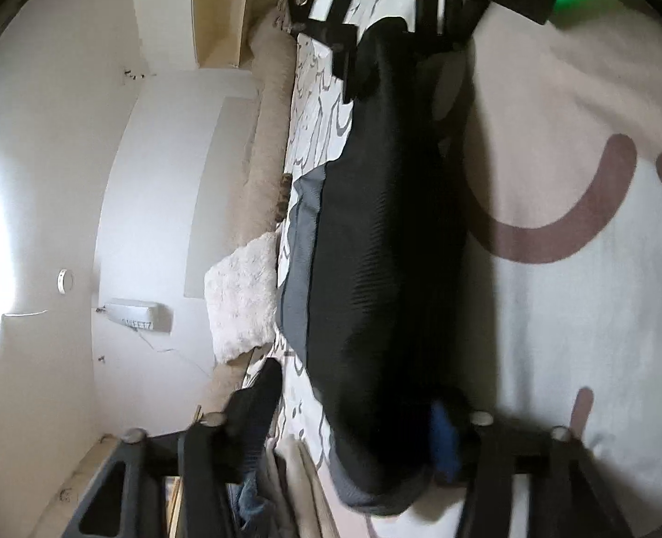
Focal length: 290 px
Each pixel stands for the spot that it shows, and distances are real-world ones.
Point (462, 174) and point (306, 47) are 1.244 metres apart.
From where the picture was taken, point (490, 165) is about 0.097 metres away.
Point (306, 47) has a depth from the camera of 0.949 metres.
